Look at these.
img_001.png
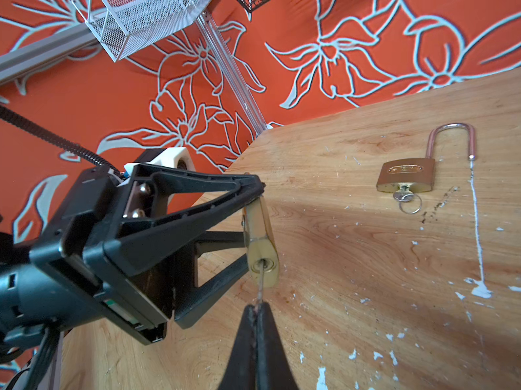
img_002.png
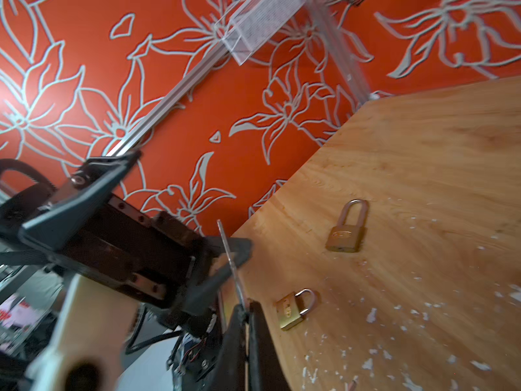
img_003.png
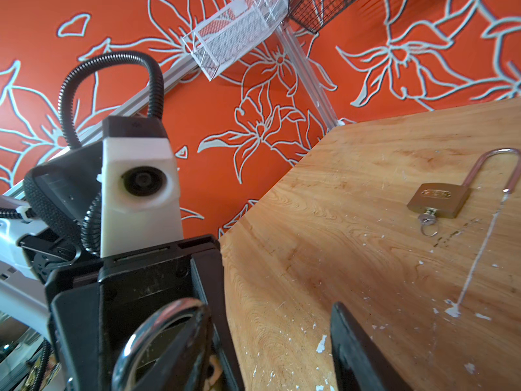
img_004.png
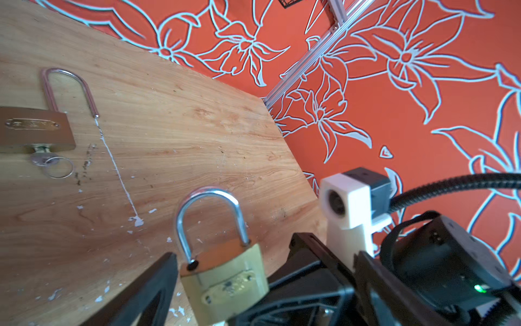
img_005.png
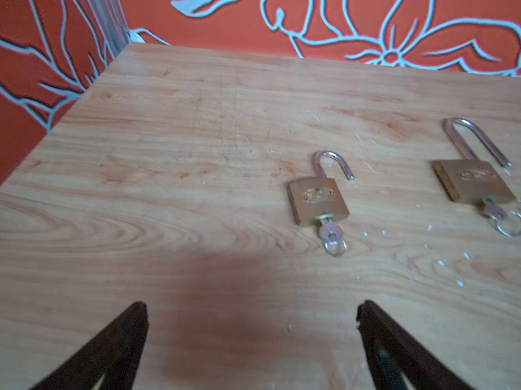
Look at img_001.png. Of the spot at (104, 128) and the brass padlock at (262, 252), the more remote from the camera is the spot at (104, 128).
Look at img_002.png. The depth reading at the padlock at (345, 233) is 412 millimetres.
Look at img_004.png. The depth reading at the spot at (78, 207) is 198 millimetres.
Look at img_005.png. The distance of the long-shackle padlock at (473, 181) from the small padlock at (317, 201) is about 167 millimetres.
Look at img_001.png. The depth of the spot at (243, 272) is 156 millimetres.
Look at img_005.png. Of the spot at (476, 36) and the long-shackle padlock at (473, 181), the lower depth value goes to the long-shackle padlock at (473, 181).
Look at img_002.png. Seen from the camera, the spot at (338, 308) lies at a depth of 341 millimetres.
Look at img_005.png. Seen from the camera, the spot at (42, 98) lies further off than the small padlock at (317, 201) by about 82 millimetres.
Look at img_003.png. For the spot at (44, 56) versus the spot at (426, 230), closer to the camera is the spot at (426, 230).
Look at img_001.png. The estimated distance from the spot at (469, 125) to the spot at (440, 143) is 38 millimetres.
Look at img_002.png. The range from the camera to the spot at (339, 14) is 656 millimetres.
